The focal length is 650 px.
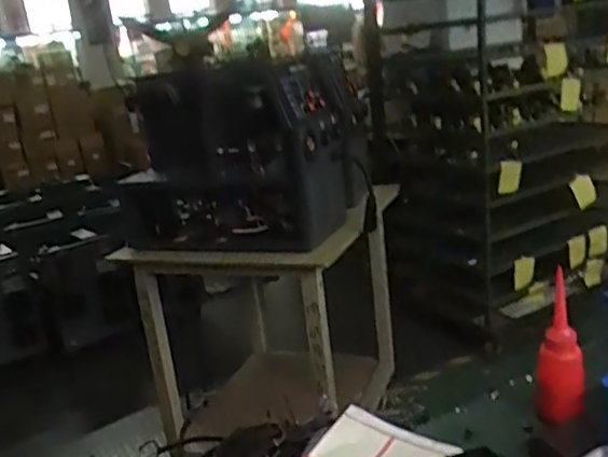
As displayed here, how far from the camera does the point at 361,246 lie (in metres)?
2.031

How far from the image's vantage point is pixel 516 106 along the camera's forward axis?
2428 millimetres

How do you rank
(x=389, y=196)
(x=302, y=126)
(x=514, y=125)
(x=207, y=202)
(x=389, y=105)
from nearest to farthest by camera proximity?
(x=302, y=126) < (x=207, y=202) < (x=389, y=196) < (x=514, y=125) < (x=389, y=105)

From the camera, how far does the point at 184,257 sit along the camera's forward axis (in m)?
1.708

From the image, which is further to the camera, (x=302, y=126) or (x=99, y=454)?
(x=99, y=454)

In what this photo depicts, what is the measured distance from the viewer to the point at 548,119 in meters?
2.538

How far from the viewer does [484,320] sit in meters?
2.563

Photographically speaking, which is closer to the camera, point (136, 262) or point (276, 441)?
point (276, 441)

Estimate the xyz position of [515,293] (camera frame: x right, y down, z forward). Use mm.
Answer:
(825, 254, 2532)

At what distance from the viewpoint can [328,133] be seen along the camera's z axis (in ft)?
5.298

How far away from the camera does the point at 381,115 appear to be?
2.721 m

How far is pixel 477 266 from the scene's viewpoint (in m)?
2.561

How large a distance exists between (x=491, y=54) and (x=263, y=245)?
1271 mm

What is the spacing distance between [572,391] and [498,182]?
5.733 ft

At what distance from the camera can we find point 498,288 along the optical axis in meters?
2.493

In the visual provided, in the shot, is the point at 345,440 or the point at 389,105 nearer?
the point at 345,440

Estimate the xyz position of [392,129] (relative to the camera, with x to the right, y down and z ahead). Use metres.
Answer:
(0.369, -0.409, 2.698)

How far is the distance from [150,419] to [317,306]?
1119mm

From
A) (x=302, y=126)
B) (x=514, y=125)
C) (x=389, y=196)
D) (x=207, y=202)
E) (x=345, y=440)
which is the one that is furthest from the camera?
(x=514, y=125)

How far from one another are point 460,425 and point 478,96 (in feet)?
5.575

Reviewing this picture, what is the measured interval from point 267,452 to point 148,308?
0.658 m

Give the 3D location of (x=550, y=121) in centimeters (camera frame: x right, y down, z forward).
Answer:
(96.5, -42.0, 254.7)

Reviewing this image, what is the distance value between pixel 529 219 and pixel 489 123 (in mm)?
442
